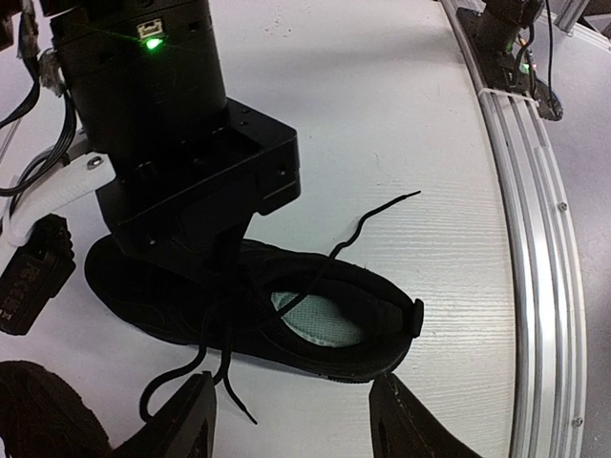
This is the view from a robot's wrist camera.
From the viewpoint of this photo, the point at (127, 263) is 224 mm away.
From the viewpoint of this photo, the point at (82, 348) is 263 mm away.
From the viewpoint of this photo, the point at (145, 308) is 218 mm away.
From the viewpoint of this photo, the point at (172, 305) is 209 mm away.
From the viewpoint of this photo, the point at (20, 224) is 79 mm away.
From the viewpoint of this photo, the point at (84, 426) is 212 mm away.
